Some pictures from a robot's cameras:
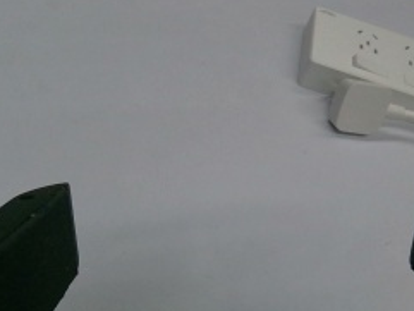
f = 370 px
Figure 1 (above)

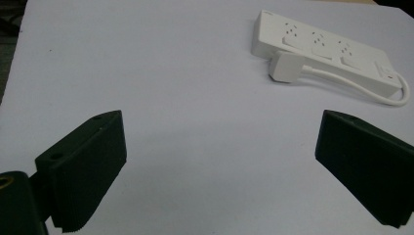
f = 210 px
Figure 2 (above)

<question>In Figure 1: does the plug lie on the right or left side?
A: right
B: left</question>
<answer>A</answer>
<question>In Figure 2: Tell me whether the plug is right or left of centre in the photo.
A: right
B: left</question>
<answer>A</answer>
